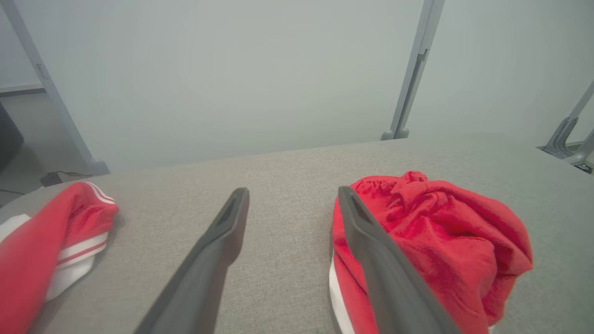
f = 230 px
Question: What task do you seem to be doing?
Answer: Handling or folding fabric items.

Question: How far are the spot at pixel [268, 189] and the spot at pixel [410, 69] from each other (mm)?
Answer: 667

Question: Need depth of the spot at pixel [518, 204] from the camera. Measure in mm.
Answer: 319

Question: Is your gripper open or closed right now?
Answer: My gripper is open, with a clear gap between its two fingers.

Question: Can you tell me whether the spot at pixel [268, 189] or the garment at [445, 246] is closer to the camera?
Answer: garment at [445, 246]

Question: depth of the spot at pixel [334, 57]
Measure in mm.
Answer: 643

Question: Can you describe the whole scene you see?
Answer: Two dark gripper fingers reach over a flat grey surface with a crumpled red and white cloth item on the right. Another red item with white stripes lies at the left edge. Behind them are pale panels with grey metal supports, and a dark object is partly visible at the far left.

